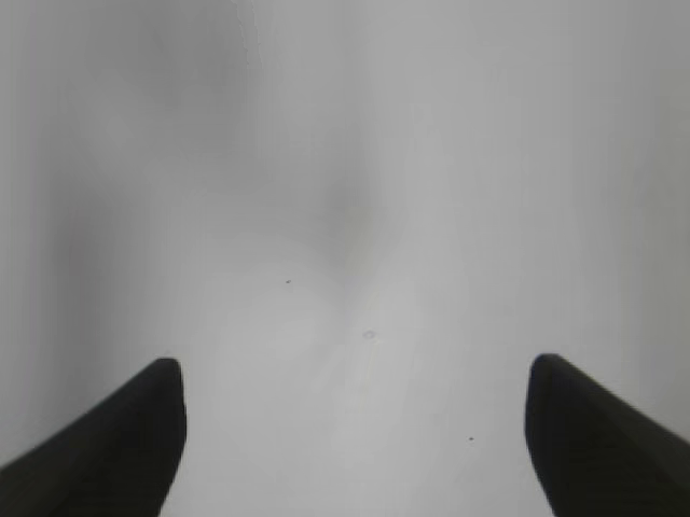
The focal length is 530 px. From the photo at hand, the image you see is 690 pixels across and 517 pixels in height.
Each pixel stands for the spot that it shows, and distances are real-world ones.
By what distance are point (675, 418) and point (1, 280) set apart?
0.362 meters

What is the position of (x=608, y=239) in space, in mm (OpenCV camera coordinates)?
(142, -1, 288)

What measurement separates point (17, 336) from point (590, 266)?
298 mm

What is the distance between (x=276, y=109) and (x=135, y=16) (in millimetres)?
81

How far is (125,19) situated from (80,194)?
0.290 ft

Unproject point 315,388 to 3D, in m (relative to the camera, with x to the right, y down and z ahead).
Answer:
(-0.016, 0.078, 0.279)

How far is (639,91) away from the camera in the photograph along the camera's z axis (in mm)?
282

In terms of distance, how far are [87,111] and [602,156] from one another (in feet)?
0.867

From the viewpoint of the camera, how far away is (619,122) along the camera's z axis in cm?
28.3

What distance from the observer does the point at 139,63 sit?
26.3 centimetres

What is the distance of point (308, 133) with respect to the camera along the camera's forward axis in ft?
0.889

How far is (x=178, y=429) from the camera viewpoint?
0.359ft

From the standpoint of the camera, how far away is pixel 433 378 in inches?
11.17

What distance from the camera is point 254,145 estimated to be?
26.9cm

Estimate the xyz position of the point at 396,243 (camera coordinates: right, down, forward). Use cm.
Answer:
(2.7, 0.2, 27.8)

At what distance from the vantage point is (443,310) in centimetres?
28.2

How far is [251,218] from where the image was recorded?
271 mm
